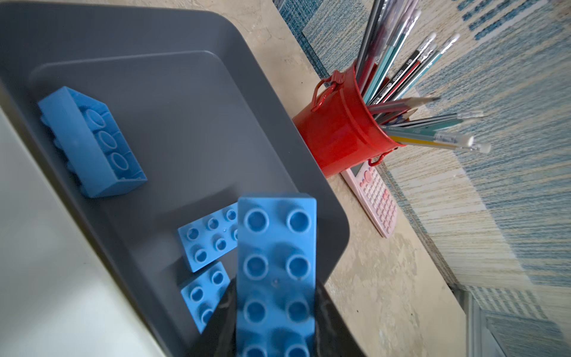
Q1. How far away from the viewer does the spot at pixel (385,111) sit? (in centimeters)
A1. Its depth is about 21.6 centimeters.

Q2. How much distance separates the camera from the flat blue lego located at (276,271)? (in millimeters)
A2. The camera is 80 millimeters from the flat blue lego located at (276,271).

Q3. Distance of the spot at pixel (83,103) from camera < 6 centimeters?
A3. no

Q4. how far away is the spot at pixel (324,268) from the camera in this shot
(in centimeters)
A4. It's roughly 19.5 centimeters from the lens.

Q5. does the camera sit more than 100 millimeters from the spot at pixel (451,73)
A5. yes

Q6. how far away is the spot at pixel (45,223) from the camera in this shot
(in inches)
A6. Approximately 4.9 inches.

